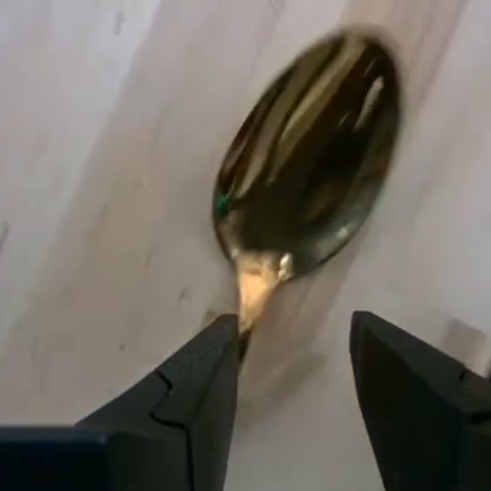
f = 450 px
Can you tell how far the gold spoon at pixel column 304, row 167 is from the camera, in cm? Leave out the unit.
11.4
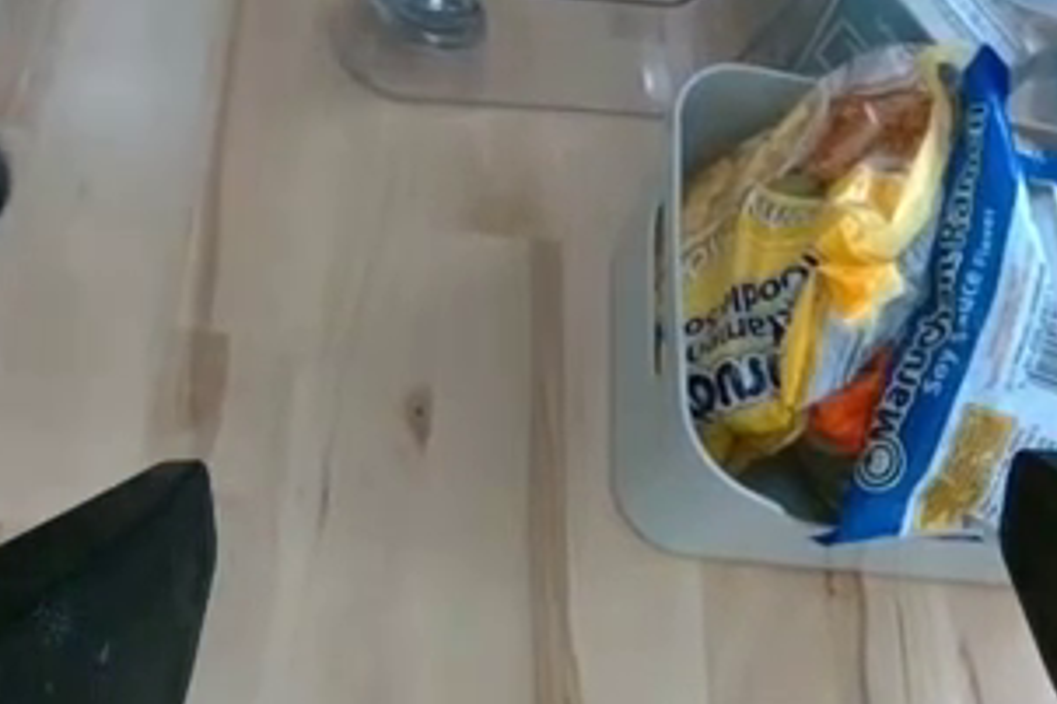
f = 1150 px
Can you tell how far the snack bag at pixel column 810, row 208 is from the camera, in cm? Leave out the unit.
30.9
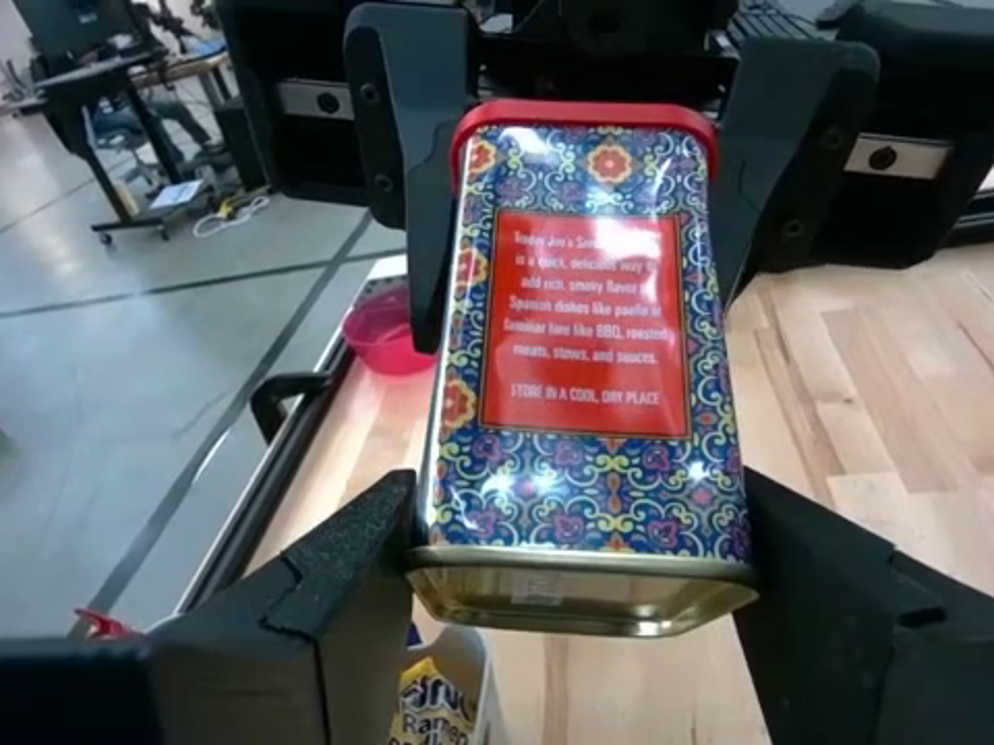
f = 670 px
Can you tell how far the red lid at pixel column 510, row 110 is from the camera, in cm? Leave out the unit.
11.8
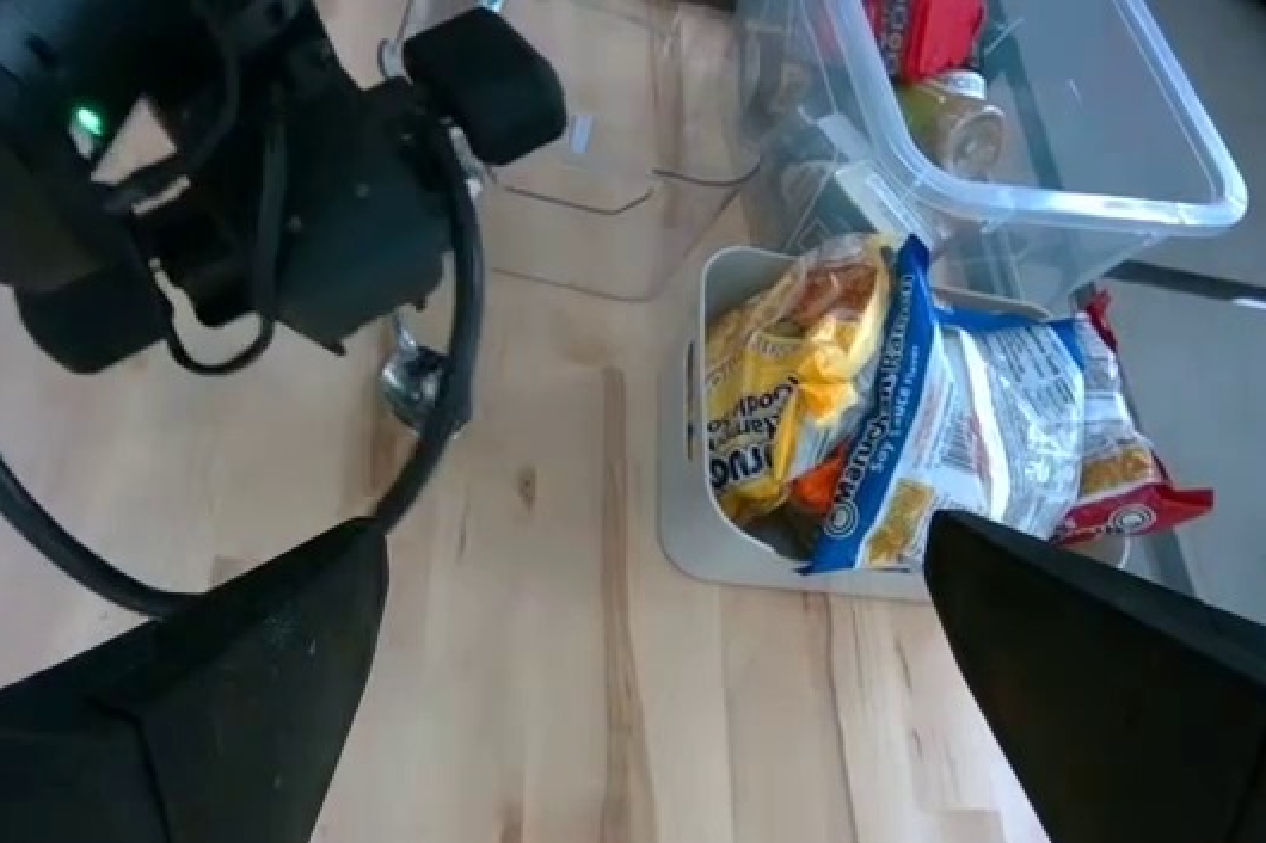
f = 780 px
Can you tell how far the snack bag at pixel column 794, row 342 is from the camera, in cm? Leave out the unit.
30.9
